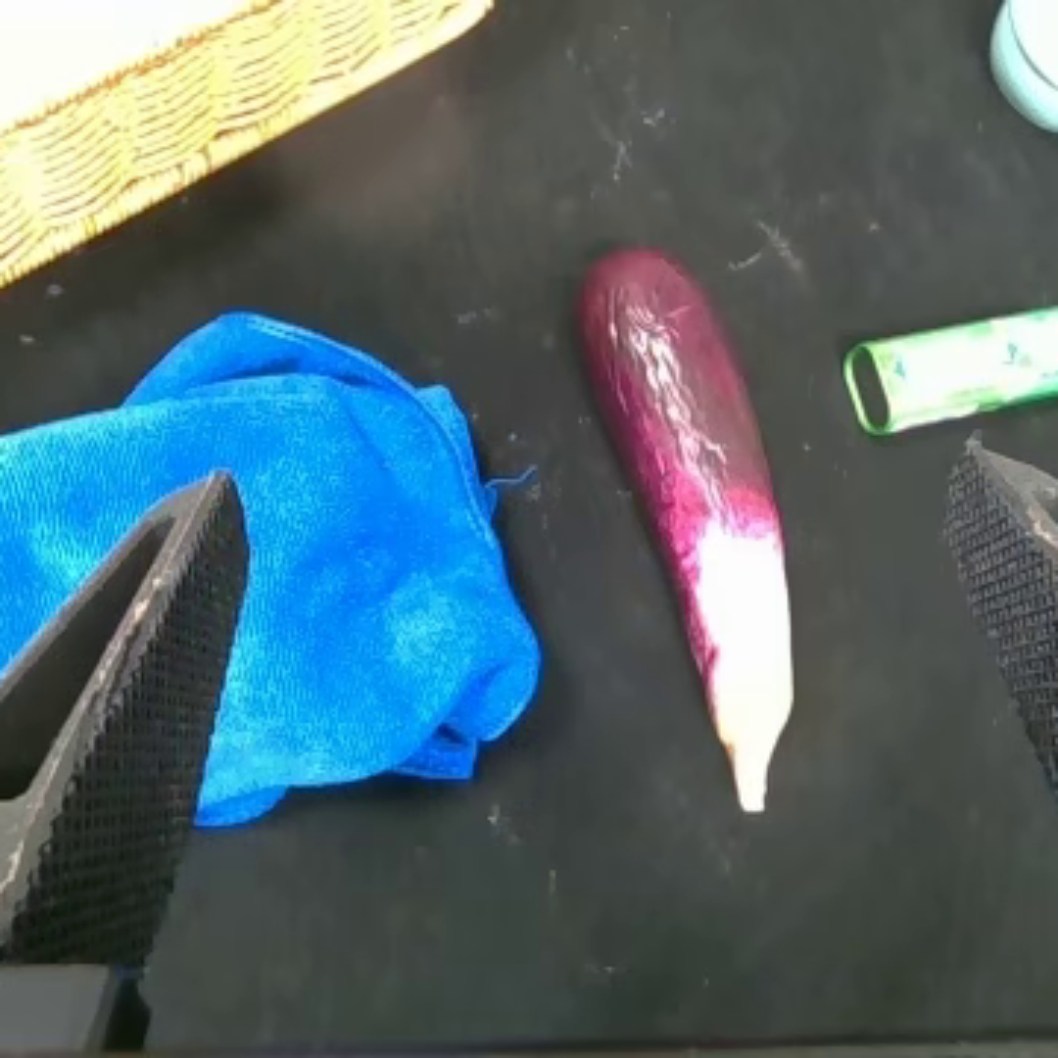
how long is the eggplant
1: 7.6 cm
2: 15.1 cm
2: 15.1 cm
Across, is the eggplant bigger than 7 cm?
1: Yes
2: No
2: No
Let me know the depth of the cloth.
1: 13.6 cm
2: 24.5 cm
2: 24.5 cm
